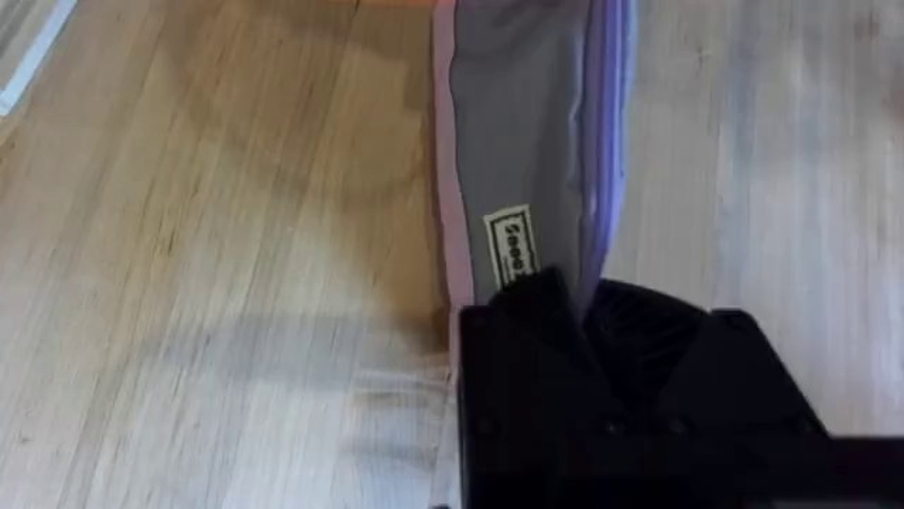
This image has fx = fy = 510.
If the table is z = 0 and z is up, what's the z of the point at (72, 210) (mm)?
Approx. 0 millimetres.
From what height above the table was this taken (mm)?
Approx. 264 millimetres.
